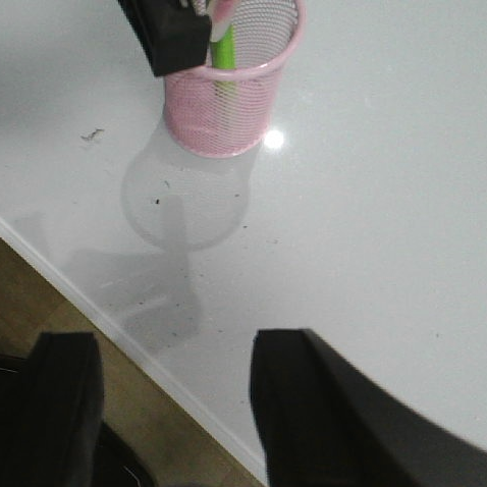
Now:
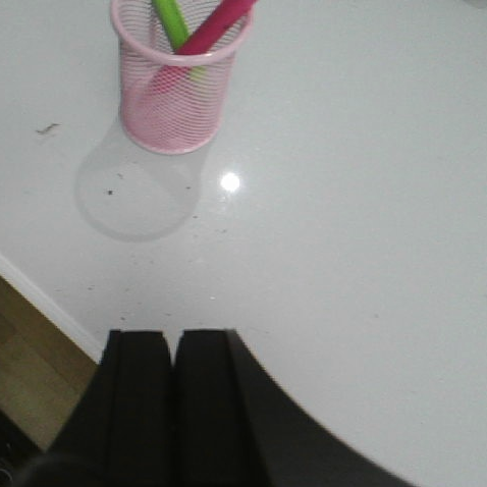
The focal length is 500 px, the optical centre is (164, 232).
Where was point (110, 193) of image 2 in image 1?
[157, 202]
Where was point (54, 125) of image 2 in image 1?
[99, 131]
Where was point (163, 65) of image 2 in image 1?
[211, 81]
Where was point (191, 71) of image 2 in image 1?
[239, 84]
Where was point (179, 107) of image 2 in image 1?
[228, 117]
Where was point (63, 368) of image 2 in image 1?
hidden
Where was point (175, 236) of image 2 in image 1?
[224, 247]
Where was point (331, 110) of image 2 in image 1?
[390, 102]
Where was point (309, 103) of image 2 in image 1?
[366, 95]
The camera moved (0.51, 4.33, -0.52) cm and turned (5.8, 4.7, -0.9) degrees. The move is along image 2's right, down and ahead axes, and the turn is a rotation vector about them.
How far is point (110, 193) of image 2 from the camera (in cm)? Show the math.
In image 1: (157, 202)
Lens distortion: small
Without the rotation = (157, 202) rotated by (-5.8, -4.7, 0.9) degrees = (116, 252)
Disparity in y = 252 - 193 = 59 px
Pixels from centre = 252 - 232 = 20 px
Depth = (focal length * move down - pixels from centre * move ahead) / disparity = (500 * 4.33 - 20 * (-0.52)) / 59 = (2165 - (-10.4)) / 59 = 2175.4 / 59 = 36.9 cm
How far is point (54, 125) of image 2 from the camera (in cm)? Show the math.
In image 1: (99, 131)
Lens distortion: small
Without the rotation = (99, 131) rotated by (-5.8, -4.7, 0.9) degrees = (59, 180)
Disparity in y = 180 - 125 = 55 px
Pixels from centre = 180 - 232 = -52 px
Depth = (focal length * move down - pixels from centre * move ahead) / disparity = (500 * 4.33 - (-52) * (-0.52)) / 55 = (2165 - 27.04) / 55 = 2137.96 / 55 = 38.9 cm
